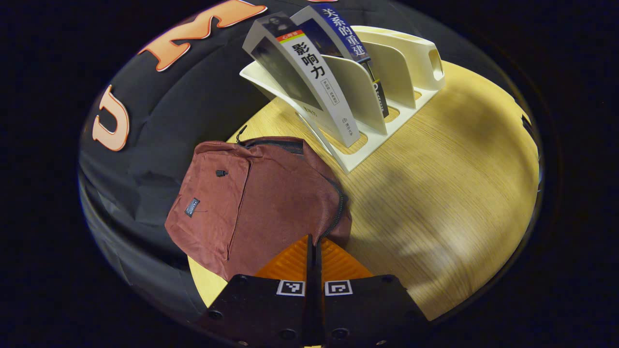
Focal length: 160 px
point-to-point distance the surface at (196, 262)–the surface at (235, 225) = 28.3 cm
farther object (the surface at (253, 182) | the surface at (320, 248)) = the surface at (253, 182)
nearer item, the surface at (211, 116) vs the surface at (196, 262) = the surface at (196, 262)
viewer distance to the surface at (274, 80) = 24.0 cm
farther target (the surface at (235, 225), the surface at (185, 152)) = the surface at (185, 152)
the surface at (185, 152) / the surface at (320, 248) distance = 58.3 cm
